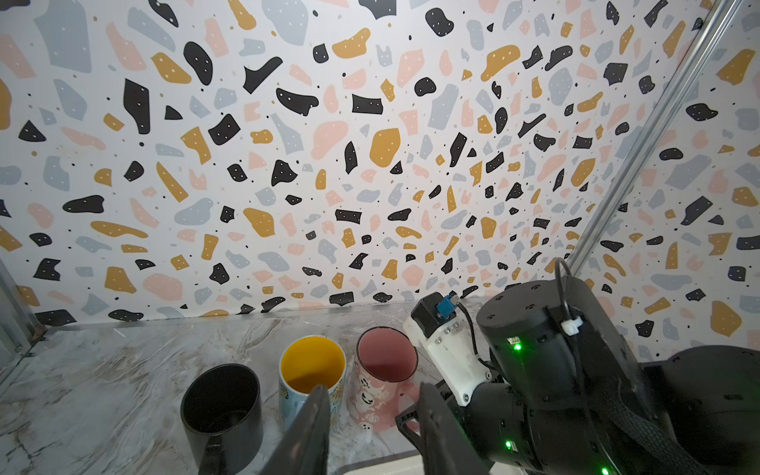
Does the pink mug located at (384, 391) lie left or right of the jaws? I'd say right.
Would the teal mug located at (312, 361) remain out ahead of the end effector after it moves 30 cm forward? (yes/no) no
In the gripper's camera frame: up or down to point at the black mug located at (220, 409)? Down, as the camera sees it.
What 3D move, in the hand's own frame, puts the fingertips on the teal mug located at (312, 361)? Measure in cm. The fingertips will meet the teal mug located at (312, 361) after a gripper-frame move of 8.5 cm left, 21.8 cm down and 21.5 cm forward.
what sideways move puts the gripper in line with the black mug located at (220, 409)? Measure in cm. Just about 20.8 cm left.
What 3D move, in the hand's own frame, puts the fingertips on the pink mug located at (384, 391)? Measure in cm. You'd move 1.5 cm right, 21.8 cm down and 16.9 cm forward.
